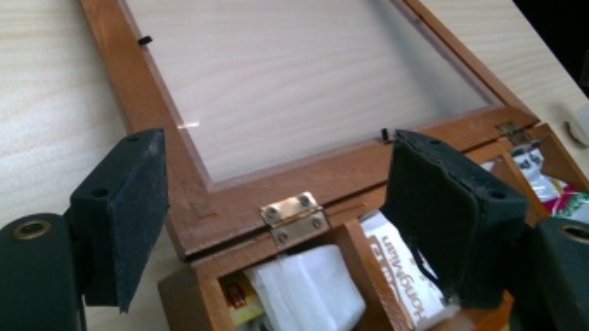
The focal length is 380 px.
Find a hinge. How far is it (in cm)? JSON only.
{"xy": [295, 217], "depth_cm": 13.8}
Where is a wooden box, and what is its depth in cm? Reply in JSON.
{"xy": [279, 56], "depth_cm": 24.9}
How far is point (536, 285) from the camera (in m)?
0.063
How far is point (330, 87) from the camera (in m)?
0.255
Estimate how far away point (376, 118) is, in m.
0.259
